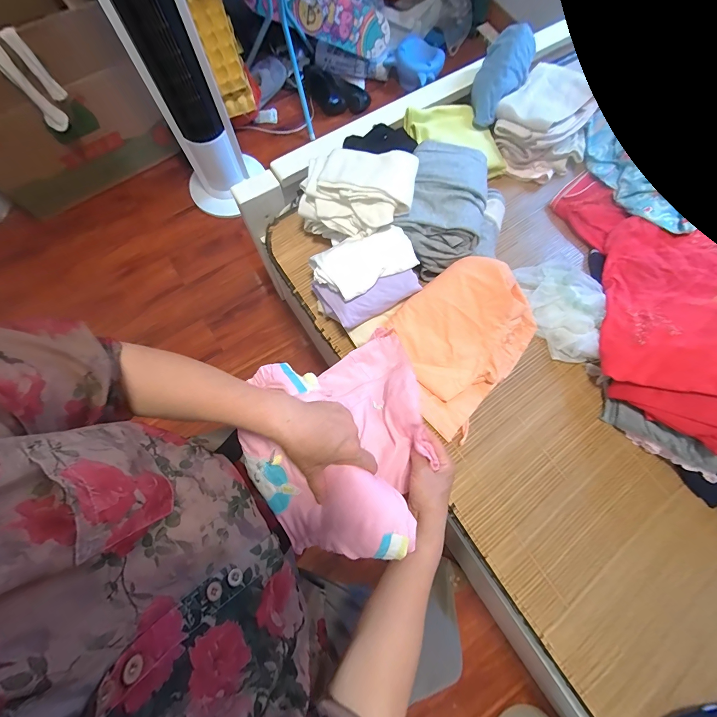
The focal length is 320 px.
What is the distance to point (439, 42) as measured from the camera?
4.547ft

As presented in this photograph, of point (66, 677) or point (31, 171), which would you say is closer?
point (66, 677)

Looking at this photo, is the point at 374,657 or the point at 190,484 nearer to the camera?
the point at 190,484

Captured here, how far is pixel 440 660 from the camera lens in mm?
496

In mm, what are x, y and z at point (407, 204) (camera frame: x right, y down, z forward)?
(90, -283, 581)

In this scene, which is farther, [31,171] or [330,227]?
[31,171]

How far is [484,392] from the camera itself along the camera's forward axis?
61.1 centimetres

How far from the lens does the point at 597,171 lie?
29.83 inches

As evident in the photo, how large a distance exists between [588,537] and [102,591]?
714mm

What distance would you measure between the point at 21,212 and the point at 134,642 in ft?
5.352

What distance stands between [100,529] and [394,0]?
1.942 m

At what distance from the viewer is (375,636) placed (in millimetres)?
335

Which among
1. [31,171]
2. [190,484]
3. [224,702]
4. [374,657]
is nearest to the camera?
[224,702]

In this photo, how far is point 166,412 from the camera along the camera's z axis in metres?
0.330

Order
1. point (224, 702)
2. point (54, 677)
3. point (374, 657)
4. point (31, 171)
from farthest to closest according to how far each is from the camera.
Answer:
point (31, 171)
point (374, 657)
point (224, 702)
point (54, 677)

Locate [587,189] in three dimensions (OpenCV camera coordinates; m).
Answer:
(0.545, -0.402, 0.753)

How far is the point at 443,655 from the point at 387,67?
1.881 meters

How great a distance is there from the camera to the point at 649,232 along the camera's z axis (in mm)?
687

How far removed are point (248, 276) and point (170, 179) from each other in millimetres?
592

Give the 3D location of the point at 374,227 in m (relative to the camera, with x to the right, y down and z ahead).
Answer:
(0.030, -0.246, 0.594)

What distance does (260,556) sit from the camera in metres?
0.286

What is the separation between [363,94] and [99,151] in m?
1.009

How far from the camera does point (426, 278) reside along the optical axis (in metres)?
0.691
